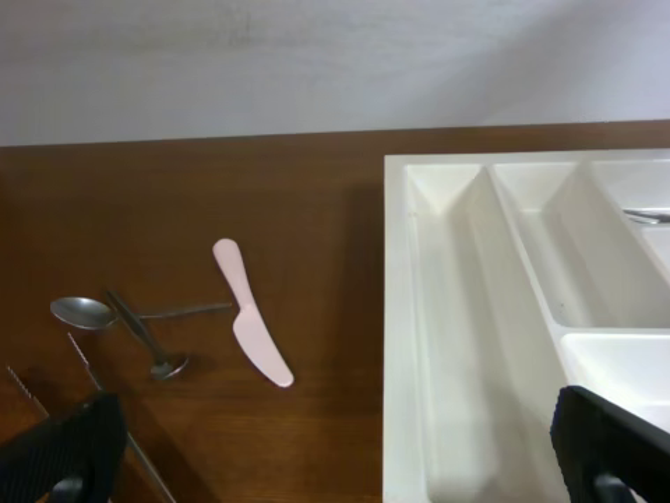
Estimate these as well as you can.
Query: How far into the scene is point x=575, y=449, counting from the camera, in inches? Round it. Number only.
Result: 3
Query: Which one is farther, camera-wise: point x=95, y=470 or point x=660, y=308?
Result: point x=660, y=308
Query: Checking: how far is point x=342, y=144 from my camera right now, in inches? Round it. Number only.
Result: 22
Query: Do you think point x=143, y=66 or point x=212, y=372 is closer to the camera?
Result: point x=212, y=372
